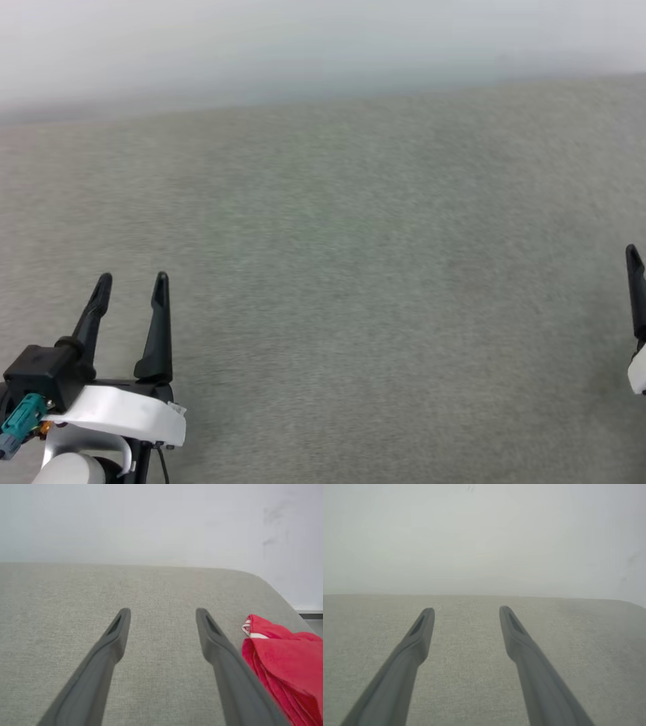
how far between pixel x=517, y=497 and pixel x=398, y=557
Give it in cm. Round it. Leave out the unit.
40
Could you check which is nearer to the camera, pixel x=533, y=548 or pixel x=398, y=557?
pixel x=398, y=557
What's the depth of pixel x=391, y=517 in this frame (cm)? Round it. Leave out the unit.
43
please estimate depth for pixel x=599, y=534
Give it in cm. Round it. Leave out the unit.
60
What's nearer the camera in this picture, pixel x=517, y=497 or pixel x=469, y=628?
pixel x=469, y=628
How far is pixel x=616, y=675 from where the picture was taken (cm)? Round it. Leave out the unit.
27
